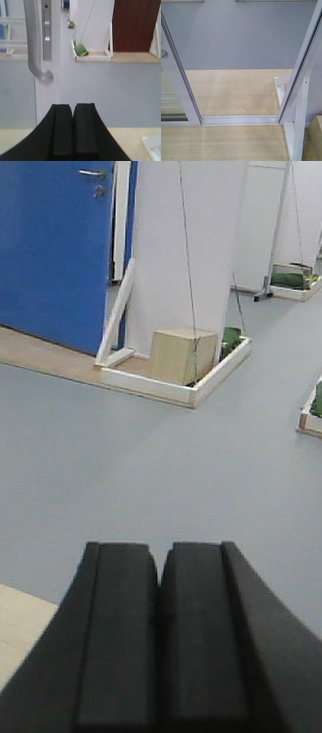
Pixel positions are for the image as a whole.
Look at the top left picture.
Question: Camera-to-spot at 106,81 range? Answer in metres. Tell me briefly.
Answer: 2.20 m from the camera.

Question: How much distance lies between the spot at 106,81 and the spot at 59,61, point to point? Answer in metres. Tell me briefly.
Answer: Approximately 1.75 m.

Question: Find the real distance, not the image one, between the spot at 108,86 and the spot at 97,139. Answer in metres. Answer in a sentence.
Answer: I'd say 2.03 m.

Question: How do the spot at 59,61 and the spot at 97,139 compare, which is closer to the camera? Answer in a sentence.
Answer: The nearer one is the spot at 97,139.

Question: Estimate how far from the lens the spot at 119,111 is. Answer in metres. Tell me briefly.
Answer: Somewhere near 1.66 m.

